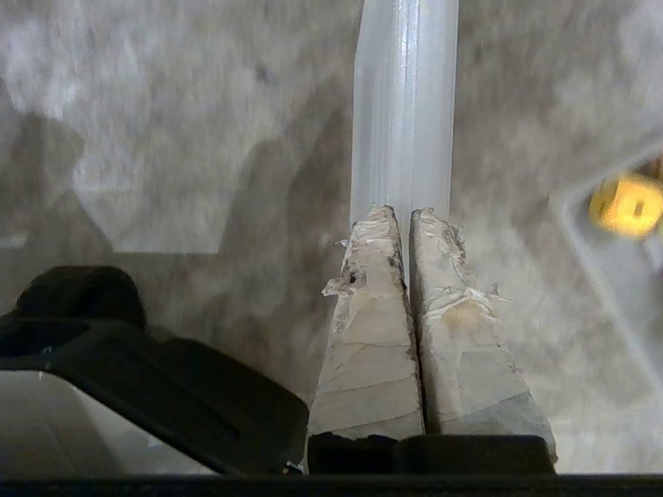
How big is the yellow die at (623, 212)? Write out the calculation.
True size ≈ 6.0 cm
Endpoints: (616, 235), (637, 174)
Size in pixels = sqrt((637 - 616)^2 + (235 - 174)^2) = 65 px
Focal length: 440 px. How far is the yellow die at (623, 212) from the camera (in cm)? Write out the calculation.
Distance = focal length * true size / size in pixels = 440 * 6.0 / 65 = 40.6 cm
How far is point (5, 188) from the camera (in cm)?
50.3
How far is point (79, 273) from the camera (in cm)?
47.5
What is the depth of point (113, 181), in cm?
49.3
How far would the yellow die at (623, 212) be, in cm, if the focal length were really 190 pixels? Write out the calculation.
Distance = focal length * true size / size in pixels = 190 * 6.0 / 65 = 17.5 cm
